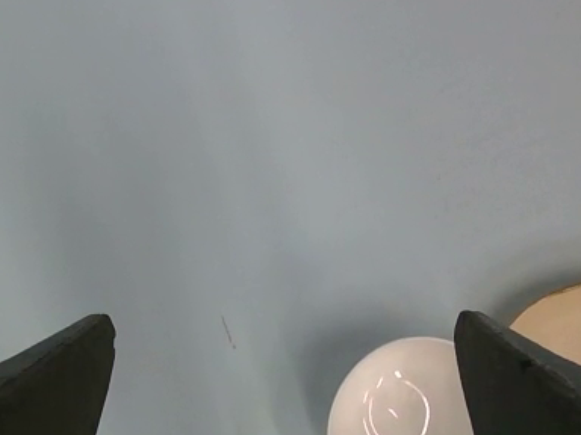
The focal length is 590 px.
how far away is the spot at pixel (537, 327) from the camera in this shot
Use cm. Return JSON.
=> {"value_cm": 41.4}
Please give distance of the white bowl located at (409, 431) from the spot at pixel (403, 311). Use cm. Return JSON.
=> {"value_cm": 8.6}
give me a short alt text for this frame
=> A robot gripper's dark fingers over a pale grey surface, with a shiny white dish near the bottom edge.
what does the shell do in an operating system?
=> Takes and runs user commands
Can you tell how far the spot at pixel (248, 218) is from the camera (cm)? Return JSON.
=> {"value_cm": 43.3}
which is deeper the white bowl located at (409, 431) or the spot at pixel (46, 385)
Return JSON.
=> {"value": "white bowl located at (409, 431)"}
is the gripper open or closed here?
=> Open
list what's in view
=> Two dark gripper fingers, a glossy white round dish, part of a tan curved object and a pale grey surface.
